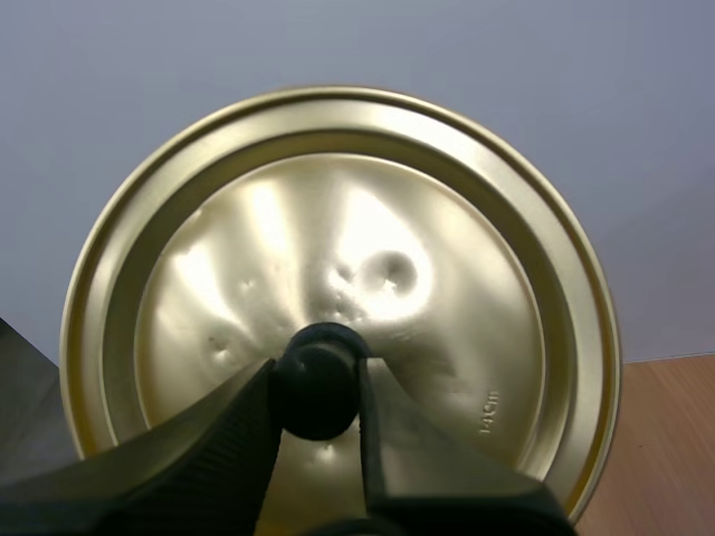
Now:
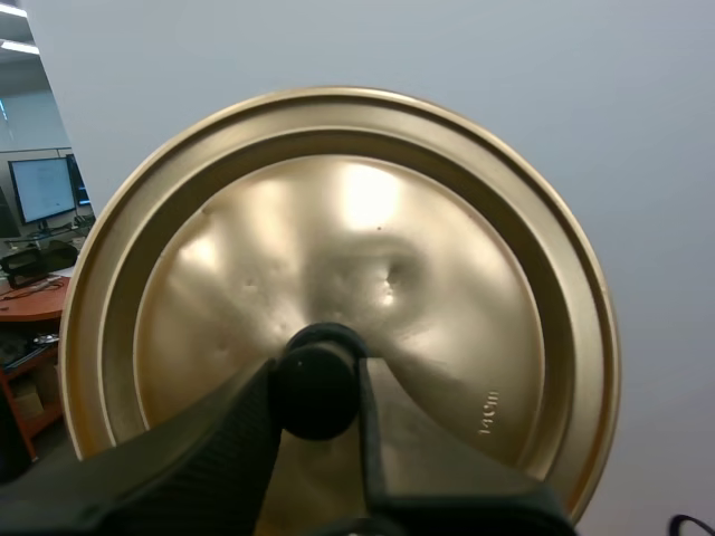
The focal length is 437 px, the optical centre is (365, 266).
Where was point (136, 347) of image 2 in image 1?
moved
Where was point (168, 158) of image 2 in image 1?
moved
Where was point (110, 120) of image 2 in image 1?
out of view
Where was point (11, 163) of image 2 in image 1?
out of view
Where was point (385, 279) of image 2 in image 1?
moved
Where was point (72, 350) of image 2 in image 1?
moved
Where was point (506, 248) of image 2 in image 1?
moved
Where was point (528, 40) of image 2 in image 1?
out of view
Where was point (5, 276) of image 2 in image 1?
out of view
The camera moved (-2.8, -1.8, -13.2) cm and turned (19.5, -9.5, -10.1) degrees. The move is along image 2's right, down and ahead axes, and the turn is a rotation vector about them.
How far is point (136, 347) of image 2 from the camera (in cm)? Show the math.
Same point in image 1: it moved, so can't triangulate
Depth: about 15.0 cm
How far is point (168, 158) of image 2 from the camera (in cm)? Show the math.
Same point in image 1: it moved, so can't triangulate
Depth: about 14.6 cm
